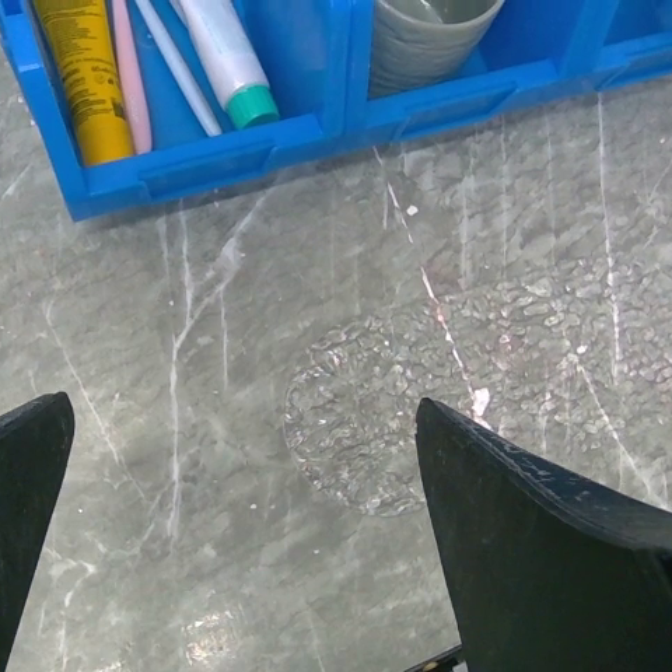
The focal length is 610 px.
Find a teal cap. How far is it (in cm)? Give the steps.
Position in the image: (252, 111)
Endpoints: (227, 112), (273, 101)
Span in pixels = sqrt((273 - 227)^2 + (112 - 101)^2) = 47 px
Real span: about 2.7 cm
Distance from the camera = focal length * real span / span in pixels = 610 * 2.7 / 47 = 35.0 cm
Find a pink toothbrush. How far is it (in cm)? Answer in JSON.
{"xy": [125, 41], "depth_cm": 36.4}
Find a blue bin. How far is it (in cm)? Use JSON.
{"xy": [566, 48], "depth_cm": 34.3}
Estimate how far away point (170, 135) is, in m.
0.365
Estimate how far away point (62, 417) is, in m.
0.148
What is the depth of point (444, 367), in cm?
37.5
